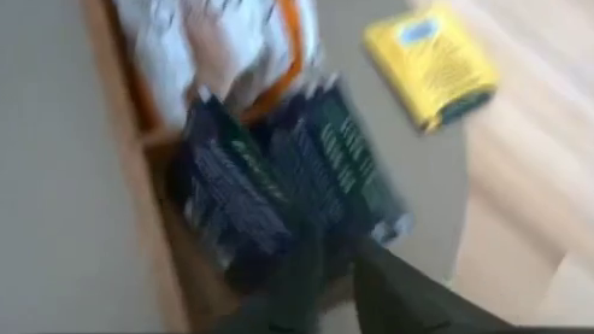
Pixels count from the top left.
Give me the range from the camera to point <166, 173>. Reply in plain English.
In this image, the depth of point <166, 173> is roughly 6.6 inches.
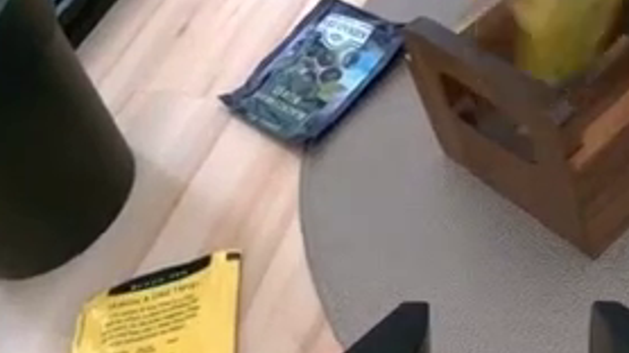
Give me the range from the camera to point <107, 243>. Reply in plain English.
In this image, the depth of point <107, 243> is roughly 12.8 inches.
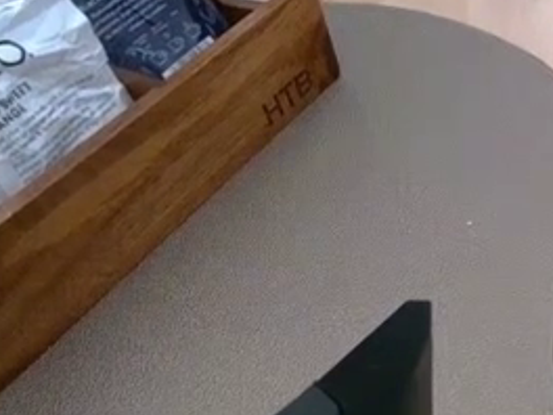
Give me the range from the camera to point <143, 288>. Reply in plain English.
In this image, the depth of point <143, 288> is roughly 10.2 inches.
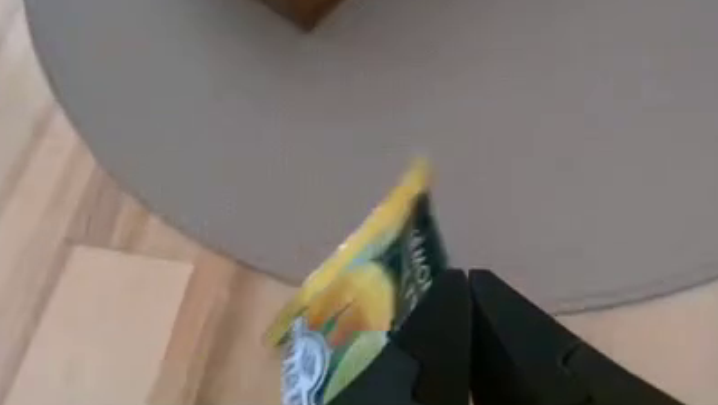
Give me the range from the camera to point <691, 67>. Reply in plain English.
In this image, the depth of point <691, 67> is roughly 7.4 inches.
